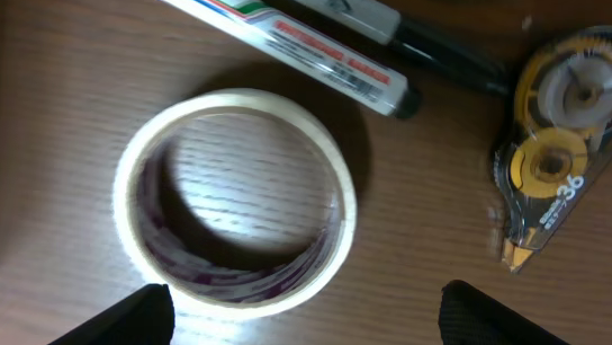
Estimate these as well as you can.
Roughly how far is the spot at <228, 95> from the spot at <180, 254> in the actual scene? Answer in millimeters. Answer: Close to 76 mm.
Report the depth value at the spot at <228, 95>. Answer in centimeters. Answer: 12.3 cm, roughly.
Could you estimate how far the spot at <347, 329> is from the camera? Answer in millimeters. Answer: That's 180 mm.
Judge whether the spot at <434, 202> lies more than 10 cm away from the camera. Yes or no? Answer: yes
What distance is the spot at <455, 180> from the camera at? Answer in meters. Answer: 0.156 m from the camera.
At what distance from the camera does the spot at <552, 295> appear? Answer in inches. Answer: Its depth is about 6.8 in.
